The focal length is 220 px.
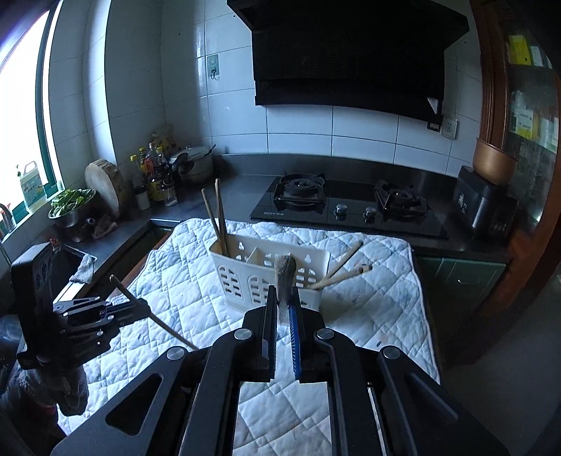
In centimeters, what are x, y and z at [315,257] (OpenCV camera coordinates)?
(5.9, 3.1, 35.1)

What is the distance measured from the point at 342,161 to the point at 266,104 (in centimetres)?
46.5

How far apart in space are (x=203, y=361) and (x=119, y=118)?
119.1 cm

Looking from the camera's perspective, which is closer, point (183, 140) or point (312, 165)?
point (312, 165)

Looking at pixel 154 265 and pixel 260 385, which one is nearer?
pixel 260 385

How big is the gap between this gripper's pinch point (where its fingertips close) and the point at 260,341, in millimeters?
51

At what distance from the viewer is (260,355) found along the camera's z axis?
0.072m

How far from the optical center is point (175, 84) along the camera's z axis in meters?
0.910

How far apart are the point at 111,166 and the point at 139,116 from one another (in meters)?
0.400

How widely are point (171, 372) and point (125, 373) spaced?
399 mm

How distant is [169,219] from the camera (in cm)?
78.8

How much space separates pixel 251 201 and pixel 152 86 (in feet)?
3.142

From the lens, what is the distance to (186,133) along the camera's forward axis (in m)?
1.095

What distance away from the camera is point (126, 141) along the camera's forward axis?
81.2cm

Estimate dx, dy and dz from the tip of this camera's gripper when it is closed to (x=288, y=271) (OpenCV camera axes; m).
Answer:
(0.005, -0.016, 0.009)

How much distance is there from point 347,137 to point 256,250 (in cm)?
84.7

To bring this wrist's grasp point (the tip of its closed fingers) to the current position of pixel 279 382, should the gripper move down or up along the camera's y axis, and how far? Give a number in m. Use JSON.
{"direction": "down", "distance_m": 0.194}

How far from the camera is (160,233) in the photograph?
2.726ft

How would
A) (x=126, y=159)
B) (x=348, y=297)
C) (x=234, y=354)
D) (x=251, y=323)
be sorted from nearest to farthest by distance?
(x=234, y=354) < (x=251, y=323) < (x=348, y=297) < (x=126, y=159)

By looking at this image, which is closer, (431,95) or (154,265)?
(154,265)

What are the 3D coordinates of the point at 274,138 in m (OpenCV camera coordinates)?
(-0.024, -0.517, 1.025)

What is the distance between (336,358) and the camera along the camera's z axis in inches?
2.59

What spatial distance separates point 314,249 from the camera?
13.52 inches

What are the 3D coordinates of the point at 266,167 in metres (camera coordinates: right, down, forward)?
(-0.067, -0.375, 1.101)

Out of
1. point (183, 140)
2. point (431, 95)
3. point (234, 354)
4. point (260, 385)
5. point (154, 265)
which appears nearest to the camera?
point (234, 354)

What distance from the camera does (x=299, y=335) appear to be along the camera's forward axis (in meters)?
0.081

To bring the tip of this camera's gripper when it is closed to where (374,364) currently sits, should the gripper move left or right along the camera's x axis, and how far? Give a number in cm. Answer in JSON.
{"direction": "right", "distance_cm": 3.5}
